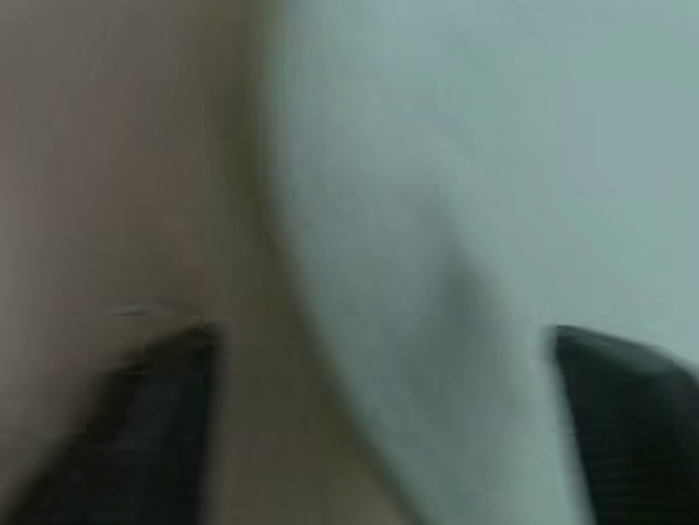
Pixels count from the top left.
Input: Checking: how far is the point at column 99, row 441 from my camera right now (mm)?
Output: That's 71 mm.
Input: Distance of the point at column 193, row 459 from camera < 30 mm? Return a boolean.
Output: false
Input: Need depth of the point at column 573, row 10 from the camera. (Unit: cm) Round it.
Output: Around 16 cm.
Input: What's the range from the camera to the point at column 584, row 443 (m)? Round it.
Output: 0.09 m from the camera.
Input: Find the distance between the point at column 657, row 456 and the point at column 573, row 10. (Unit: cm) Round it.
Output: They're about 11 cm apart.
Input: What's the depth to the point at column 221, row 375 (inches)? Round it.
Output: Estimated at 4 in.
